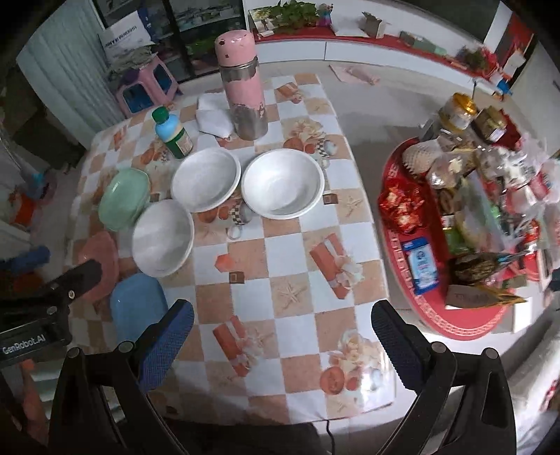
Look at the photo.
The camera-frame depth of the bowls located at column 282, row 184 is 0.367 m.
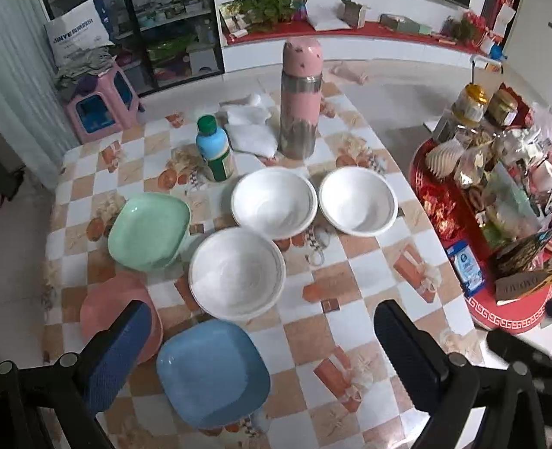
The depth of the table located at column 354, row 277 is 0.384 m.
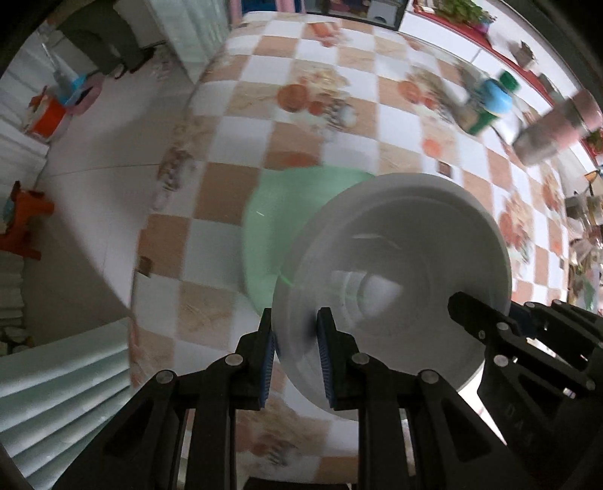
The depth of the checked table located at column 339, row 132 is 0.233 m.
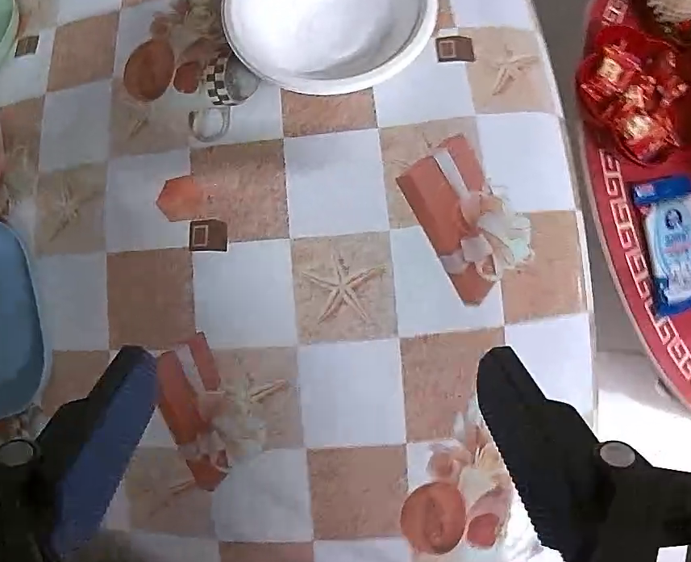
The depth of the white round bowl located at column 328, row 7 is 0.302 m.
